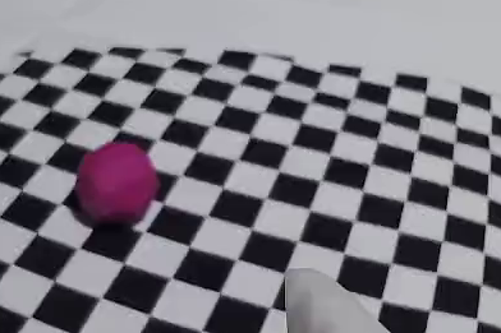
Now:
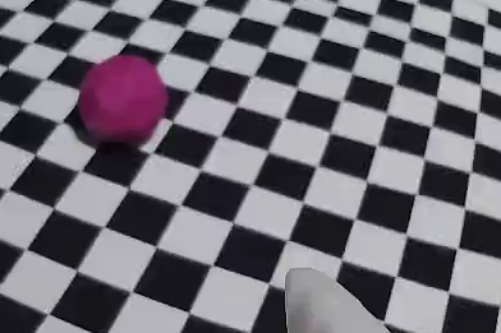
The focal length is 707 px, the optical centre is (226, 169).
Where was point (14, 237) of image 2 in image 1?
[19, 306]
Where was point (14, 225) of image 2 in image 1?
[18, 295]
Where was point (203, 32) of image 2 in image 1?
[191, 120]
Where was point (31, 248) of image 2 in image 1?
[35, 315]
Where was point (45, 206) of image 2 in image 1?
[47, 279]
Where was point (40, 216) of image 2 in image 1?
[42, 287]
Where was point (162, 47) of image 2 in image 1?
[153, 135]
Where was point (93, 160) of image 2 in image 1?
[91, 238]
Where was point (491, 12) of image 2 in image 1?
[464, 90]
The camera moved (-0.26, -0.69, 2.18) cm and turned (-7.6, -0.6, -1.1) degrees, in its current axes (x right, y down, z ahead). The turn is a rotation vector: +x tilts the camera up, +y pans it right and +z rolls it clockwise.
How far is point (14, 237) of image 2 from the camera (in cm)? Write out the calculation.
Match in image 1: (19, 306)
Lens distortion: too large to triangulate
Estimated depth ≈ 23.4 cm
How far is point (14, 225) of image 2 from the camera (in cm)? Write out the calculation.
Match in image 1: (18, 295)
Lens distortion: too large to triangulate
Estimated depth ≈ 23.8 cm
